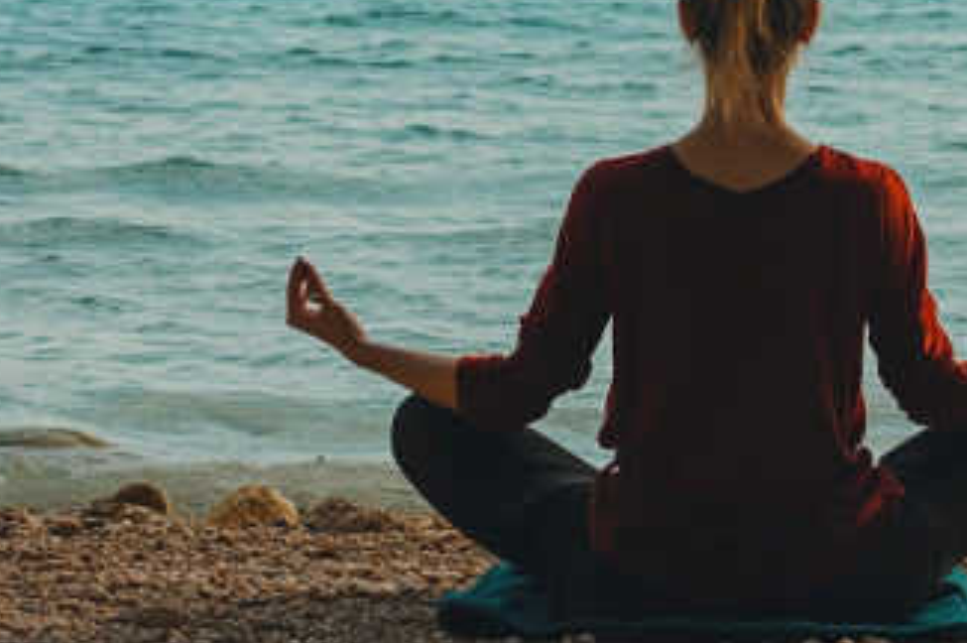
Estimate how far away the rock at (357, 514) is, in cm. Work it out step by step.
Endpoints: (302, 517), (398, 517)
Actual size ≈ 30.8 cm
Size in pixels = 398 - 302 = 96 px
Focal length ≈ 2150 px
Distance from the camera = focal length · actual size / size in pixels = 2150 · 30.8 / 96 = 689.8 cm
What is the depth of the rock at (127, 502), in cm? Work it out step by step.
Endpoints: (83, 511), (171, 506)
Actual size ≈ 29.4 cm
Size in pixels = √((171 - 83)² + (511 - 506)²) = 88 px
Distance from the camera = focal length · actual size / size in pixels = 2150 · 29.4 / 88 = 718.3 cm
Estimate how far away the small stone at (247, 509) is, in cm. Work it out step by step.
Endpoints: (205, 517), (299, 511)
Actual size ≈ 30.2 cm
Size in pixels = √((299 - 205)² + (517 - 511)²) = 94 px
Distance from the camera = focal length · actual size / size in pixels = 2150 · 30.2 / 94 = 690.7 cm
